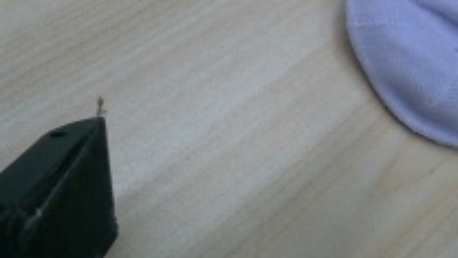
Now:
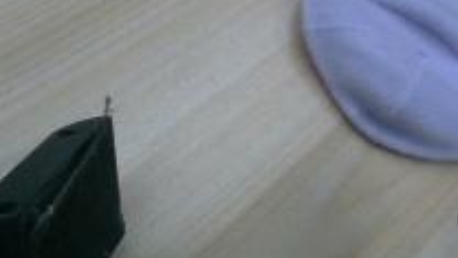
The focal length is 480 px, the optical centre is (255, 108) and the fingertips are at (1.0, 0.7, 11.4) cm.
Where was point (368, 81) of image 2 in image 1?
[410, 74]
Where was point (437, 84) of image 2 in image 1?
out of view
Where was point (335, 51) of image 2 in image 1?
[378, 47]
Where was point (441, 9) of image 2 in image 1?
out of view
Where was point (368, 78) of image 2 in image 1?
[410, 71]
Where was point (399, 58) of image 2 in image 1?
[439, 54]
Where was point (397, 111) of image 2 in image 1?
[438, 102]
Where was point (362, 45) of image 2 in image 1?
[403, 41]
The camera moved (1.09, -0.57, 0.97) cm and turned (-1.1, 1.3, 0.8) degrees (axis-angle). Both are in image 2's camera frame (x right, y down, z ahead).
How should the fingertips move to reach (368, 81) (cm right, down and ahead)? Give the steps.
In image 1: (410, 74)
Lens distortion: small
With the camera's turn undone = (410, 74) rotated by (1.1, -1.3, -0.8) degrees = (398, 63)
Parallax in x = 398 - 368 = 30 px
Pixels from centre = 398 - 255 = 143 px
Depth = (focal length * move right - pixels from centre * move ahead) / parallax = (480 * 1.09 - 143 * 0.97) / 30 = (523.2 - 138.71) / 30 = 384.49 / 30 = 12.8 cm
Right of the camera = (x - centre x) * depth / focal length = (368 - 255) * 12.8 / 480 = 3.0 cm
Down from the camera = (y - centre y) * depth / focal length = (81 - 108) * 12.8 / 480 = -0.7 cm
Offset = (right, down, depth) - fingertips = (3.0, -0.7, 12.8) - (1.0, 0.7, 11.4) = (2.0, -1.4, 1.4) cm
Would the fingertips close on that exact spot? no
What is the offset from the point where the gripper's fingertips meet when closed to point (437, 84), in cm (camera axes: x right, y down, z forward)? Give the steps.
In image 1: out of view, so can't triangulate
Depth by eye: about 13.5 cm
Right of the camera = (x - centre x) * depth / focal length = (437 - 255) * 13.5 / 480 = 5.1 cm
Down from the camera = (y - centre y) * depth / focal length = (84 - 108) * 13.5 / 480 = -0.7 cm
Offset = (right, down, depth) - fingertips = (5.1, -0.7, 13.5) - (1.0, 0.7, 11.4) = (4.1, -1.4, 2.1) cm
Would the fingertips close on that exact spot? no
